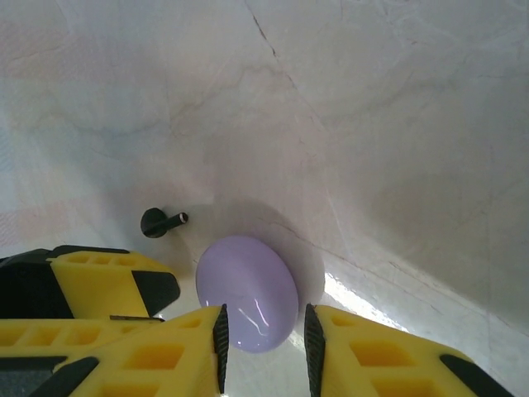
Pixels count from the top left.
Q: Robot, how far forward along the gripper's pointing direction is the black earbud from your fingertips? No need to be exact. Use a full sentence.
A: Counting only the direction the gripper points, the black earbud is ahead of the jaw tips by 3 inches.
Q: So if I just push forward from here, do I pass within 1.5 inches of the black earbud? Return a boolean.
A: false
